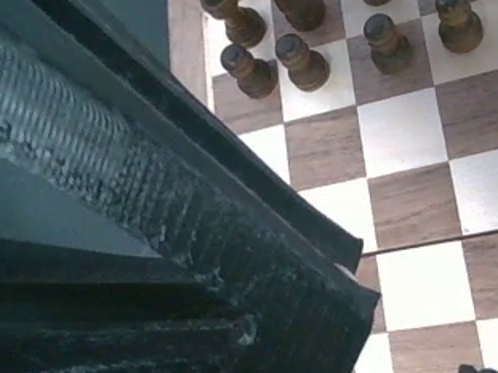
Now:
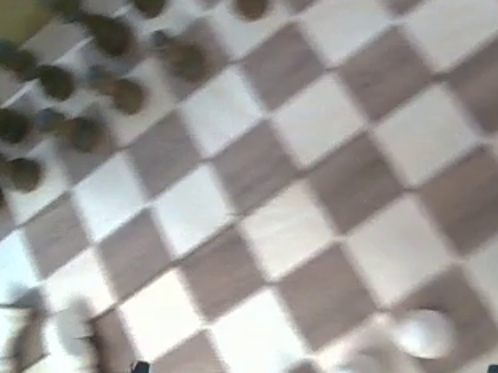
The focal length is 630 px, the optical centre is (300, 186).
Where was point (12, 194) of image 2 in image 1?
[287, 85]
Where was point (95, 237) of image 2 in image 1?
[372, 170]
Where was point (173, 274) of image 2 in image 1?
[456, 248]
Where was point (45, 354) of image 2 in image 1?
hidden
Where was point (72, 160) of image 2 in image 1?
[364, 75]
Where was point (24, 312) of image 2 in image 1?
hidden
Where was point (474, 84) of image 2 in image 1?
out of view
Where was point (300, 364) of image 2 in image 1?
out of view
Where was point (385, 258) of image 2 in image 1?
out of view
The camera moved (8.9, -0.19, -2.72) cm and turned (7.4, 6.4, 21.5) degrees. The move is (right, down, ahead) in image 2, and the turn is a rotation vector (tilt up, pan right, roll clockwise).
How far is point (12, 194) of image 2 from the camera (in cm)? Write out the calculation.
Same point in image 1: (287, 85)
Lens distortion: small
With the camera's turn undone = (287, 85) rotated by (-7.4, -6.4, -21.5) degrees = (197, 190)
Shift in x = 197 - 12 = 185 px
Pixels from centre = 197 - 300 = -103 px
Depth = (focal length * move right - pixels from centre * move ahead) / shift = (630 * 8.9 - (-103) * (-2.72)) / 185 = (5607 - 280.16) / 185 = 5326.84 / 185 = 28.8 cm
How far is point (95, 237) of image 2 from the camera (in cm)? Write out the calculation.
Same point in image 1: (372, 170)
Lens distortion: small
With the camera's turn undone = (372, 170) rotated by (-7.4, -6.4, -21.5) degrees = (307, 237)
Shift in x = 307 - 95 = 212 px
Pixels from centre = 307 - 300 = 7 px
Depth = (focal length * move right - pixels from centre * move ahead) / shift = (630 * 8.9 - 7 * (-2.72)) / 212 = (5607 - (-19.04)) / 212 = 5626.04 / 212 = 26.5 cm
